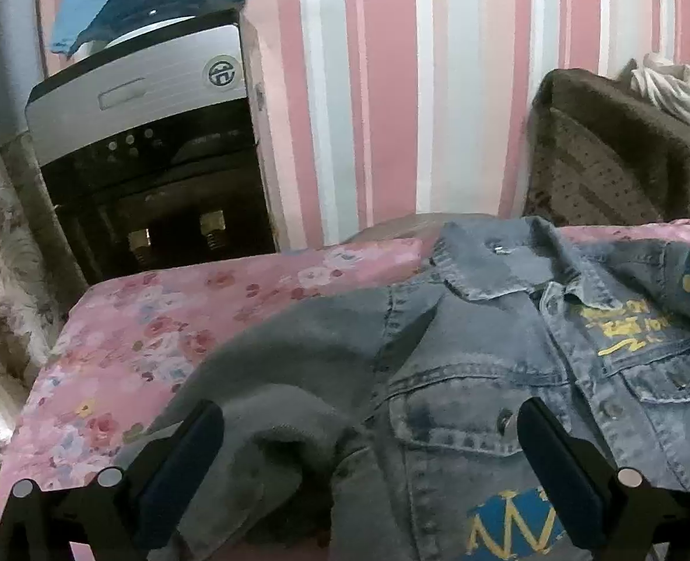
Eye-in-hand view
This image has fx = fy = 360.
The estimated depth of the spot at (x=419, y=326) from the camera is 25.3 cm.
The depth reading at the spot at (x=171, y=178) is 45.8 cm.
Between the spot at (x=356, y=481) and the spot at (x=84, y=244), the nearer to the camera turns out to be the spot at (x=356, y=481).
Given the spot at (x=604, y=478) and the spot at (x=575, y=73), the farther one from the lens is the spot at (x=575, y=73).
